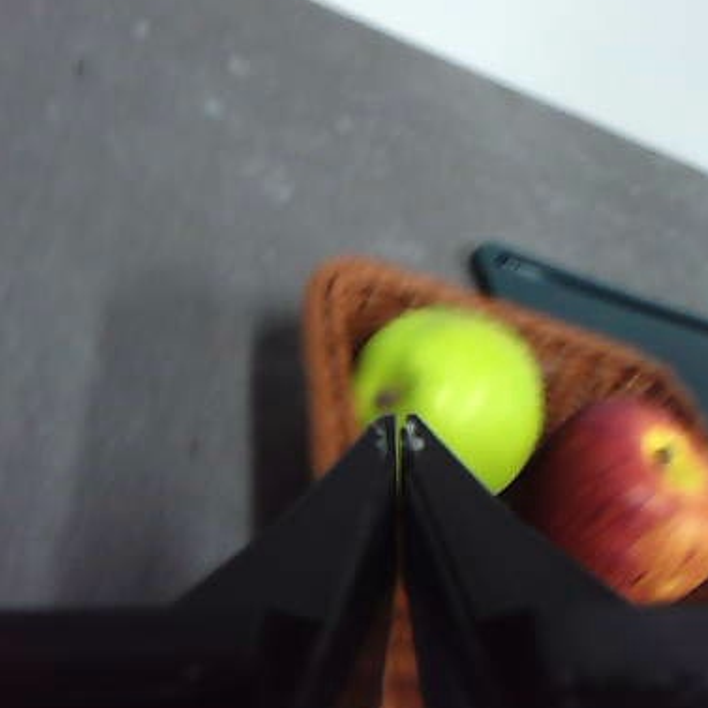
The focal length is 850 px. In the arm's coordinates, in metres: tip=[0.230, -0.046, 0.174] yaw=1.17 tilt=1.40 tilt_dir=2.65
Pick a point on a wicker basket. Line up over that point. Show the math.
Wicker basket: pixel (357, 293)
Spot straight below the gripper: below the image
Offset right in the image ~ 0.028 m
Offset up in the image ~ 0.194 m
Image right, in the arm's axes = (cos(yaw), sin(yaw)) = (cos(1.17), sin(1.17)) = (0.390, 0.921)
Image up, in the arm's axes = (-sin(yaw), cos(yaw)) = (-0.921, 0.390)
Move = offset right * image right + offset up * image up = 0.028 * (0.390, 0.921) + 0.194 * (-0.921, 0.390) = (-0.168, 0.101) m
New position = tip + move = (0.230, -0.046) + (-0.168, 0.101) = (0.062, 0.055) m
Length of the move = sqrt((-0.168)**2 + 0.101**2) = 0.196 m
Lined up already (within 0.02 m)? 0.196 >= 0.02, so no
